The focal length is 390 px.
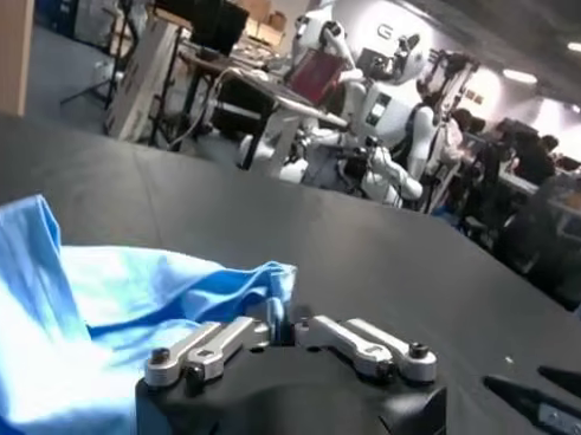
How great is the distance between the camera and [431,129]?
1842 mm

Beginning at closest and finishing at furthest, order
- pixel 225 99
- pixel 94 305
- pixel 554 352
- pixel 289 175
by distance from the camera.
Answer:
pixel 94 305
pixel 554 352
pixel 289 175
pixel 225 99

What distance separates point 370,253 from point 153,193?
0.969 ft

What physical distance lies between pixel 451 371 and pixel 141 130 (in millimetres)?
2388

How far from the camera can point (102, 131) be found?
2.686m

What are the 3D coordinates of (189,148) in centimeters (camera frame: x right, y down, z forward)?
(-82.7, -56.5, 312.6)

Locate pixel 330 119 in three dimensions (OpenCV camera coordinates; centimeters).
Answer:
(16.9, -41.9, 168.9)

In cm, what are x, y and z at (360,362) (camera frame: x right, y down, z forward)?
(2.8, 5.8, 15.7)

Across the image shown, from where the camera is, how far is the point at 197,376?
0.481 feet

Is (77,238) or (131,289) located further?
(77,238)

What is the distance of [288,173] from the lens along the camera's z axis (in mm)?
3008

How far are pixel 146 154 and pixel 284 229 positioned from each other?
21.7cm

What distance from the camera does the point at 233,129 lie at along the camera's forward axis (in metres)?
3.908

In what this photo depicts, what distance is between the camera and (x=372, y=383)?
0.492 ft

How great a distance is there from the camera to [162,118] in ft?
7.270

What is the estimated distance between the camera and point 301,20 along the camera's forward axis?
2.746 meters

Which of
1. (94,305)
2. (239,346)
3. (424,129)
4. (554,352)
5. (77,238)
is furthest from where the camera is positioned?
(424,129)

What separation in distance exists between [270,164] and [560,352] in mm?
1484

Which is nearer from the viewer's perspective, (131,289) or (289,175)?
(131,289)

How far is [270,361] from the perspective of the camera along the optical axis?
0.531 feet

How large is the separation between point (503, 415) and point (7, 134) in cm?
56.6

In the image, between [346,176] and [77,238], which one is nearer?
[77,238]

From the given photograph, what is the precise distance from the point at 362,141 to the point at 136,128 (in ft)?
4.533
